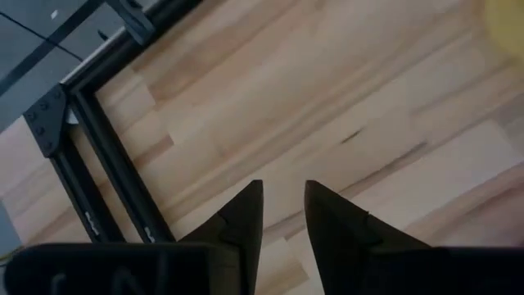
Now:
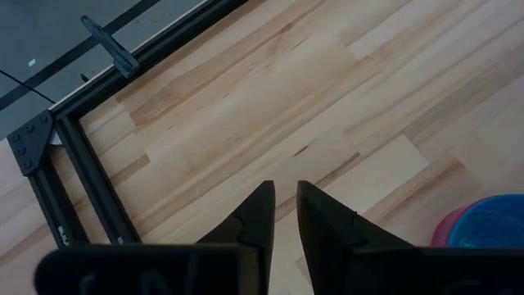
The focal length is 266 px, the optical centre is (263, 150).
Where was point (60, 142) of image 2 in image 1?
[76, 120]
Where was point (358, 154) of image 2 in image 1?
[425, 143]
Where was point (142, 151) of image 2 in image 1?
[165, 131]
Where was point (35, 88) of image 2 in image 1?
[60, 44]
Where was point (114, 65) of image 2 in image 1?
[125, 28]
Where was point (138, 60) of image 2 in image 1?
[153, 21]
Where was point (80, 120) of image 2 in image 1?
[96, 93]
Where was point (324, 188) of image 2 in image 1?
[379, 182]
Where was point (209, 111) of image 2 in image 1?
[239, 83]
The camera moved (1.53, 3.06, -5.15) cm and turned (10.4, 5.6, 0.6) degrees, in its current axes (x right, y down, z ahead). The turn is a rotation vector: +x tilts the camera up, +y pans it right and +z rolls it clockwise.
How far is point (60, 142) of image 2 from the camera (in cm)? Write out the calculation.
Same point in image 1: (76, 120)
Lens distortion: small
Without the rotation = (76, 120) rotated by (-10.4, -5.6, -0.6) degrees = (35, 170)
Shift in y = 170 − 142 = 28 px
Pixels from centre = 170 − 150 = 20 px
Depth = (focal length × move down − pixels from centre × move ahead) / shift = (266 × 3.06 − 20 × (-5.15)) / 28 = (813.96 − (-103)) / 28 = 916.96 / 28 = 32.7 cm
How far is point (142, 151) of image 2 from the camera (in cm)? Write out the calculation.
Same point in image 1: (165, 131)
Lens distortion: small
Without the rotation = (165, 131) rotated by (-10.4, -5.6, -0.6) degrees = (134, 181)
Shift in y = 181 − 151 = 30 px
Pixels from centre = 181 − 150 = 31 px
Depth = (focal length × move down − pixels from centre × move ahead) / shift = (266 × 3.06 − 31 × (-5.15)) / 30 = (813.96 − (-159.65)) / 30 = 973.61 / 30 = 32.5 cm
